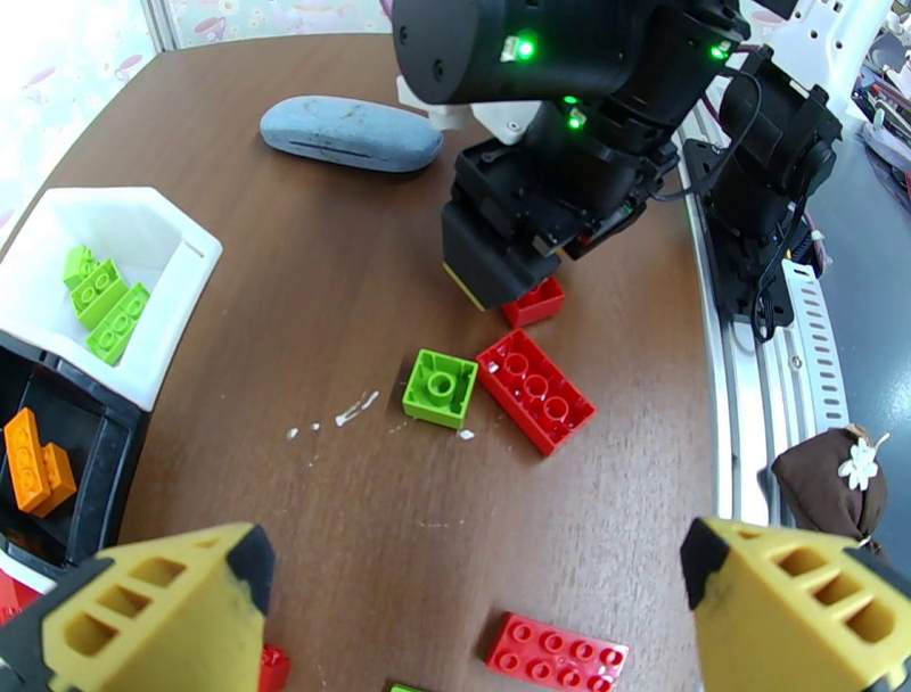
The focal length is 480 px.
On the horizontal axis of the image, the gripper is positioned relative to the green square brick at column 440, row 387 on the right.
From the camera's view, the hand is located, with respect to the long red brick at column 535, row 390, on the left.
